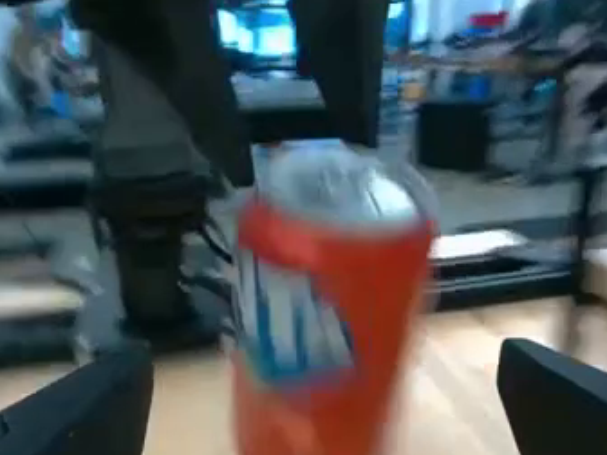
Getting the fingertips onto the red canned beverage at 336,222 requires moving 0 in right, 0 in up and 2 in forward.
